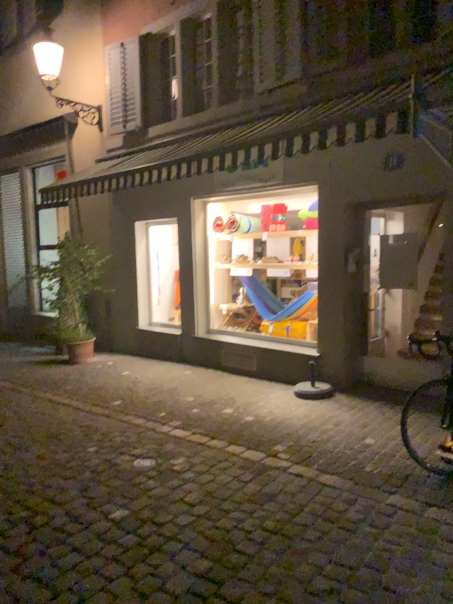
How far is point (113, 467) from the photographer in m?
3.94

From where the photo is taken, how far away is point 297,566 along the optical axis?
2627mm

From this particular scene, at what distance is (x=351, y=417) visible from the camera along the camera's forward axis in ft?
15.6

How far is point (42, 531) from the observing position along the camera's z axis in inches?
119

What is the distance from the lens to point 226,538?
9.55 ft

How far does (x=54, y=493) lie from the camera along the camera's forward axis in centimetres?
352

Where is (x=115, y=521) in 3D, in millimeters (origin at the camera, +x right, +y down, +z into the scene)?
(-684, 1408, 3123)

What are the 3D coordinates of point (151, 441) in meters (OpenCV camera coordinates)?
(-0.67, 1.30, 4.48)

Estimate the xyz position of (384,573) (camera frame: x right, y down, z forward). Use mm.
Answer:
(812, 1418, 2559)

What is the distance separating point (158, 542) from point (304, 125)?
3541mm

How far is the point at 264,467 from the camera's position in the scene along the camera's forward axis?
385 centimetres

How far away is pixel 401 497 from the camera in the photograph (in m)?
3.32

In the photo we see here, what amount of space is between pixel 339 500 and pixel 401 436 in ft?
2.25

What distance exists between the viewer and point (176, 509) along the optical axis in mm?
3250
